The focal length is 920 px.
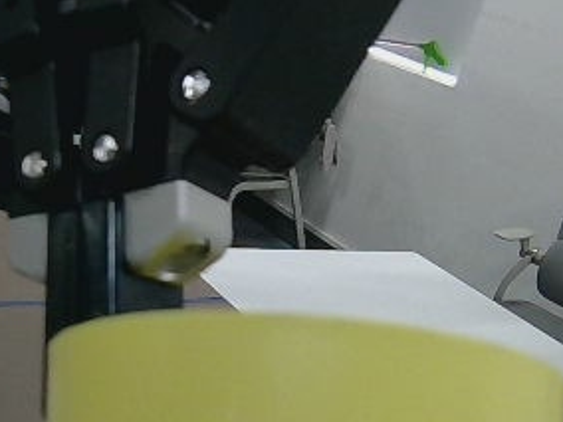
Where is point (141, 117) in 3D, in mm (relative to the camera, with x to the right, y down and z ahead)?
(-25, -16, 164)

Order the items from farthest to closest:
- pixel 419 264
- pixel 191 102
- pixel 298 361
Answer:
pixel 419 264 → pixel 191 102 → pixel 298 361

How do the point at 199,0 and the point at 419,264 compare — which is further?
the point at 419,264

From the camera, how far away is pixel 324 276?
1.513 m

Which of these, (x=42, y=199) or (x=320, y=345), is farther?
(x=42, y=199)

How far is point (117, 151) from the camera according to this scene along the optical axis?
163 mm

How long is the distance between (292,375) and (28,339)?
30.66 inches

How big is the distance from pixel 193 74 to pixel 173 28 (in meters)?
0.014

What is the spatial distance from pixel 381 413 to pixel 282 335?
0.049 ft

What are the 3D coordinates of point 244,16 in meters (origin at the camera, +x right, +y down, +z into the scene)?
(-0.006, -0.033, 0.159)

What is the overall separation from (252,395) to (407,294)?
1.454m

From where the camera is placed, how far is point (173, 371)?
4.39 inches

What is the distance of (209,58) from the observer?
0.525 ft

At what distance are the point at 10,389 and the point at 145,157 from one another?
647 millimetres

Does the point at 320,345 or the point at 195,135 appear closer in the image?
the point at 320,345

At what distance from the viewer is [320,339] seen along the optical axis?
0.109 m

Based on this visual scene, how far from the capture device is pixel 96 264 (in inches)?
6.41

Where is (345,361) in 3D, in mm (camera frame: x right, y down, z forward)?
(8, 18, 108)

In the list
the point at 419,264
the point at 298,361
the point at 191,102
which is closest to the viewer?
the point at 298,361

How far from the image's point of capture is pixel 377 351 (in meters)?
0.109

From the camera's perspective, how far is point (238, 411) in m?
0.108

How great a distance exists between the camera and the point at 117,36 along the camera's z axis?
16.8 centimetres
